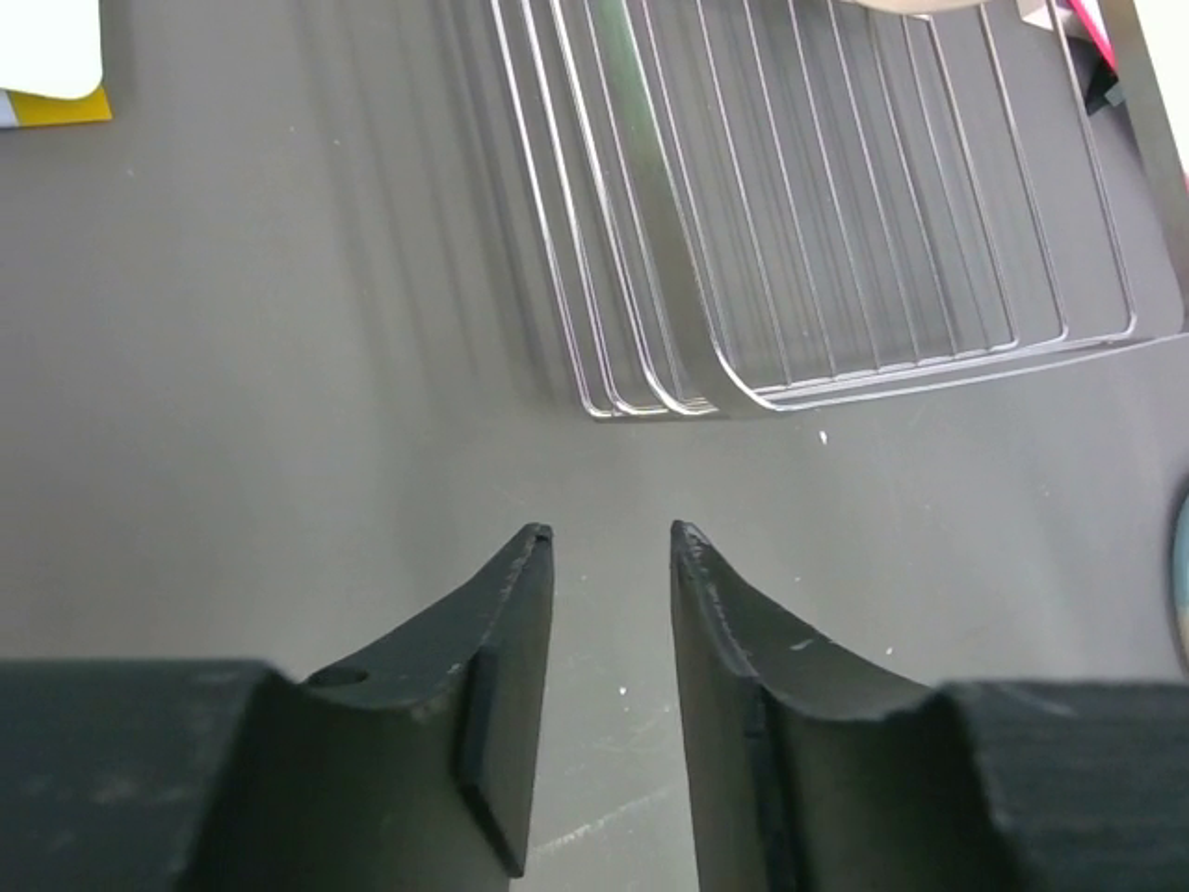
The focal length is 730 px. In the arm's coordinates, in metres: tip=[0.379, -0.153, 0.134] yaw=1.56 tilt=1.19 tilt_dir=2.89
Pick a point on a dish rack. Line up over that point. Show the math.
Dish rack: pixel (794, 209)
Spot straight below the gripper: (443, 578)
Gap right in the picture: about 0.164 m
Gap up in the picture: about 0.187 m
Picture right, in the arm's axes = (cos(yaw), sin(yaw)) = (cos(1.56), sin(1.56)) = (0.011, 1.000)
Picture up, in the arm's axes = (-sin(yaw), cos(yaw)) = (-1.000, 0.011)
Move = gap right * picture right + gap up * picture up = 0.164 * (0.011, 1.000) + 0.187 * (-1.000, 0.011) = (-0.185, 0.166) m
New position = tip + move = (0.379, -0.153) + (-0.185, 0.166) = (0.194, 0.013) m
Distance to move = sqrt((-0.185)^2 + 0.166^2) = 0.249 m
Lined up before moving (within 0.02 m)? 0.249 >= 0.02, so no
